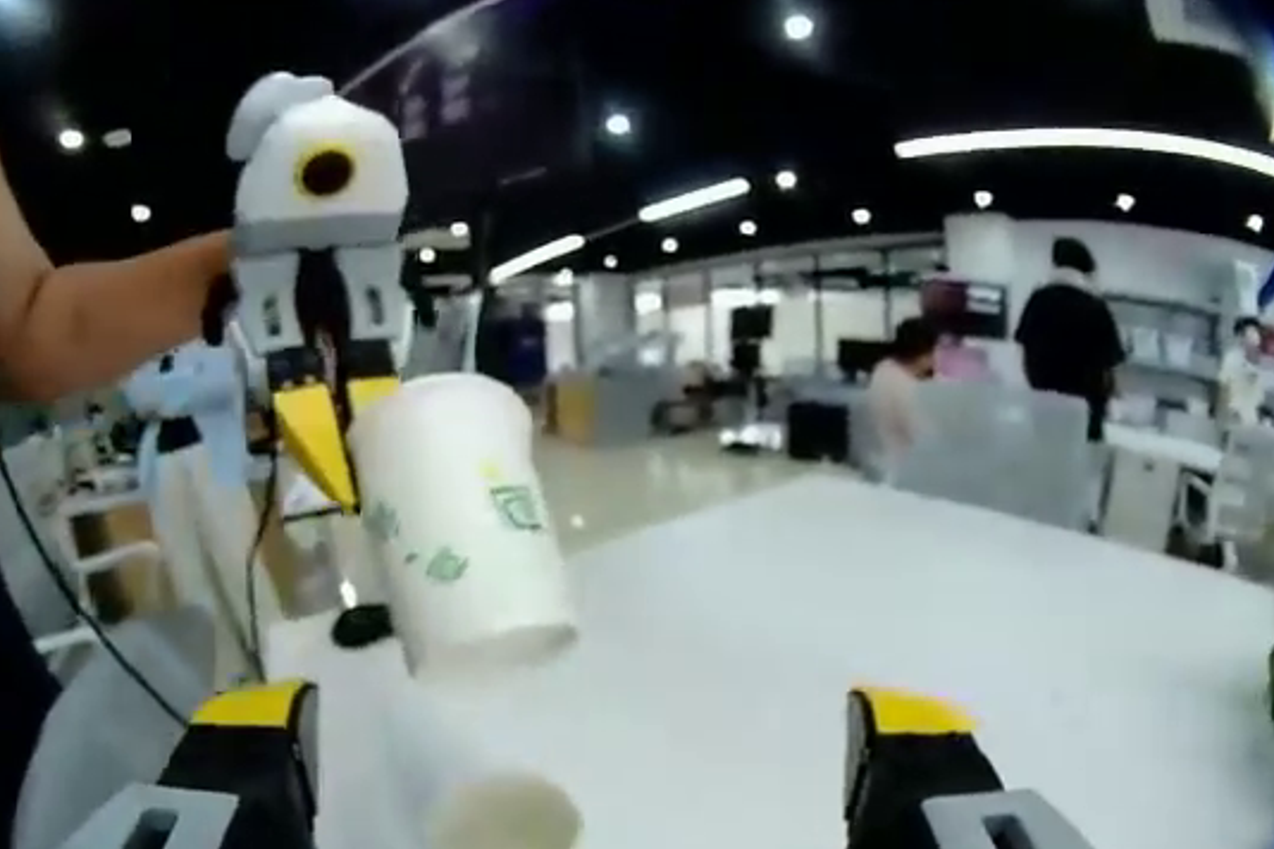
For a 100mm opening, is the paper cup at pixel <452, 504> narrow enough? Yes
